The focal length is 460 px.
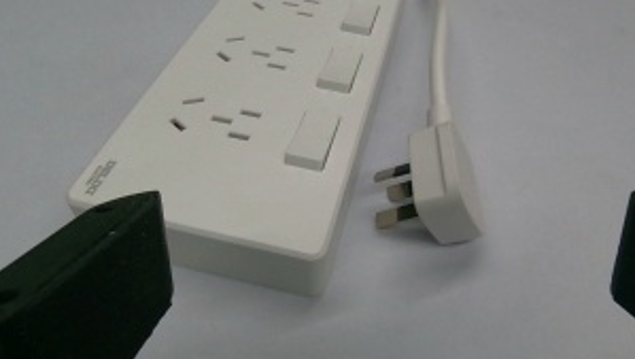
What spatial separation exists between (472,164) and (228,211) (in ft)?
0.357

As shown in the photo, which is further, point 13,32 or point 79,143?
point 13,32

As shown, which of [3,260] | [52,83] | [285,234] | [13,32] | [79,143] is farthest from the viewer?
[13,32]

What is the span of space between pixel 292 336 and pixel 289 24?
14.4 centimetres

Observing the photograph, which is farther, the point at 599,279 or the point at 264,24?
the point at 264,24

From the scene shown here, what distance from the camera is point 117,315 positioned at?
0.250ft

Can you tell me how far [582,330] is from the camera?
0.147 metres

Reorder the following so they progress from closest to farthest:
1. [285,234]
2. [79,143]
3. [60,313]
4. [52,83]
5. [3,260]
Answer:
[60,313] → [285,234] → [3,260] → [79,143] → [52,83]

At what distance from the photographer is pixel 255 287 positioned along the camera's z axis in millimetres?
158

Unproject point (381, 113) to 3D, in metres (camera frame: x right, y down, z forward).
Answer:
(0.031, -0.031, 0.219)

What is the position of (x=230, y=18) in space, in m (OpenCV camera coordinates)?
(-0.040, -0.075, 0.223)

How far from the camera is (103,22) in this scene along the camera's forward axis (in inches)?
10.28

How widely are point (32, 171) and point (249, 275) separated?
0.103 m

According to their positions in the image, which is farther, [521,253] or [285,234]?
[521,253]

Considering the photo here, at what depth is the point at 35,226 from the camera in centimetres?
17.4

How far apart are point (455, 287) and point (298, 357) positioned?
0.060m

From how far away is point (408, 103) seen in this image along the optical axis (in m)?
0.223

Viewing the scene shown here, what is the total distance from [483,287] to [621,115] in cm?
13.4

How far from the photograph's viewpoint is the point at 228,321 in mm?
150

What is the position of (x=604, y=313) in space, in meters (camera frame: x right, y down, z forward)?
(0.101, 0.047, 0.151)

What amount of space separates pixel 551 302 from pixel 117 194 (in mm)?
151

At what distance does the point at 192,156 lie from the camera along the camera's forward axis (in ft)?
0.542

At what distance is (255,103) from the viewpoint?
184mm
